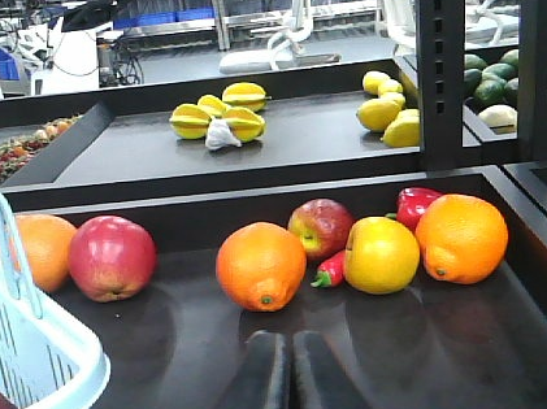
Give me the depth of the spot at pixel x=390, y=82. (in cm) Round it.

136 centimetres

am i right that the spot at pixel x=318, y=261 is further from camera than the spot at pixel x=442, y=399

yes

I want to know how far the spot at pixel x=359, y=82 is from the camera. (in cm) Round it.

151 centimetres

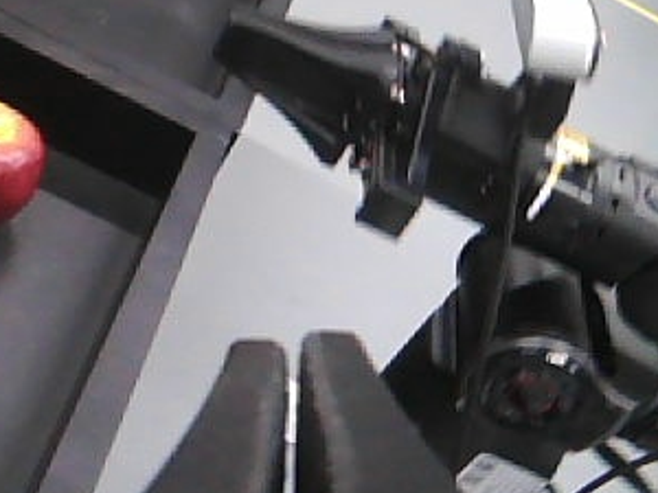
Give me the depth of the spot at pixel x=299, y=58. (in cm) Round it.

45 centimetres

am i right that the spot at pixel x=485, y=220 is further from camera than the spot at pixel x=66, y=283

no

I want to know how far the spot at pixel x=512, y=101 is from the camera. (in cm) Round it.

46 centimetres

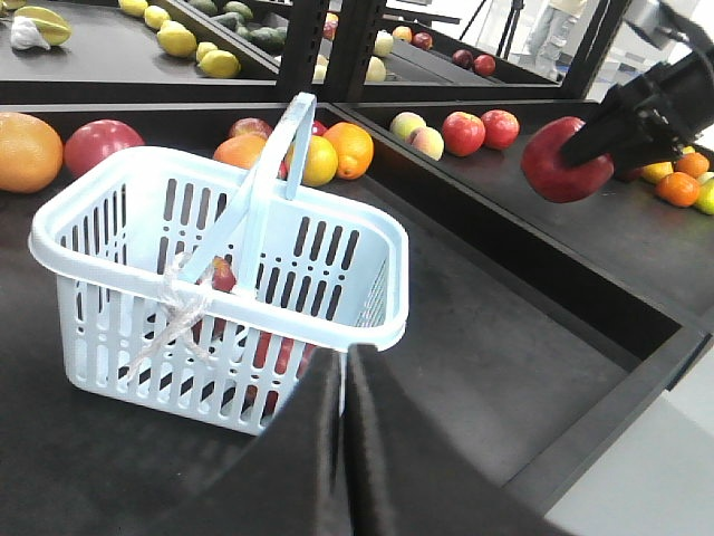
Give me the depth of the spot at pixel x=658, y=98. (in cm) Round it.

48 centimetres

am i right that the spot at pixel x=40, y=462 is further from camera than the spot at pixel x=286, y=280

no

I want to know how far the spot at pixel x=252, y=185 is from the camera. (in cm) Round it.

33 centimetres

